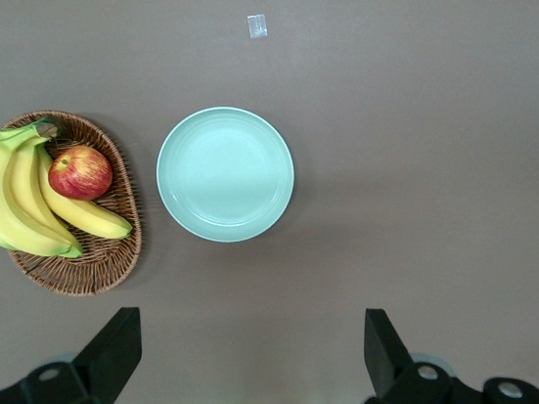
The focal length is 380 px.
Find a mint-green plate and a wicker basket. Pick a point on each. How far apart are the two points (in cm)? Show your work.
Mint-green plate: pixel (226, 169), depth ≈ 56.5 cm
Wicker basket: pixel (106, 262), depth ≈ 58.7 cm
Gap in the image plane ≈ 23.9 cm
Depth gap = 58.7 − 56.5 = 2.2 cm
Total distance = √(gap in the image plane² + depth gap²) = √(23.9² + 2.2²) = 24.0 cm
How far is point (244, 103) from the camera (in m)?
0.551
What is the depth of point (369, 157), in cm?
56.4
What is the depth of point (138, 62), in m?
0.540
